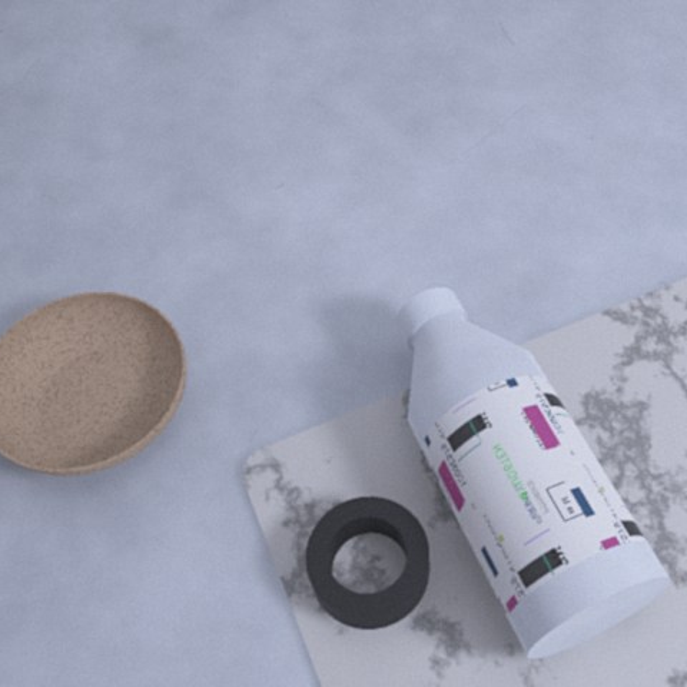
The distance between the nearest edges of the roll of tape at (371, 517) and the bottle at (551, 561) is 1.4cm.
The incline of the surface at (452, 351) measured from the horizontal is 32 deg.
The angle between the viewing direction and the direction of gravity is 32 deg.
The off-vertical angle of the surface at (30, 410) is 67 deg.
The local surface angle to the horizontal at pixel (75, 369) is 0 deg.
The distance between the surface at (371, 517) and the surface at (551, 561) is 8.5cm.
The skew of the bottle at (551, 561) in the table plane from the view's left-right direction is 68 deg.
